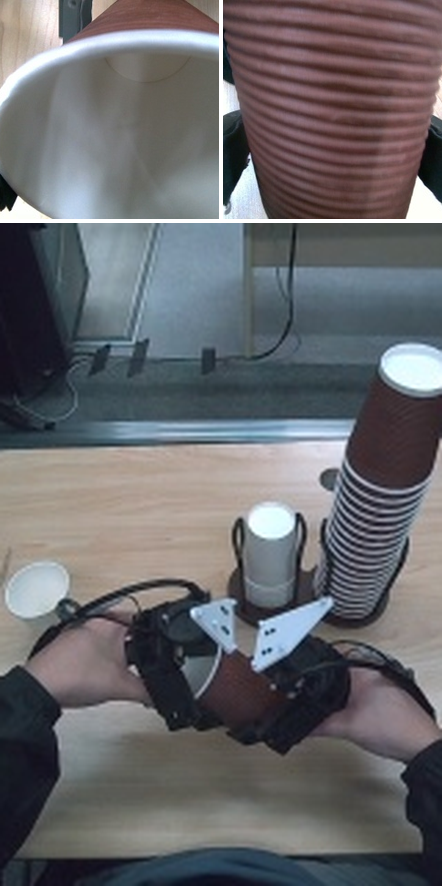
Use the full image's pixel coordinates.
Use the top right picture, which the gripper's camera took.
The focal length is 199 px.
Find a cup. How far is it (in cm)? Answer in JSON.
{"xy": [335, 113], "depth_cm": 4.9}
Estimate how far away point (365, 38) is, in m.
0.043
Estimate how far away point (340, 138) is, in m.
0.051
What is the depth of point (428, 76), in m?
0.052
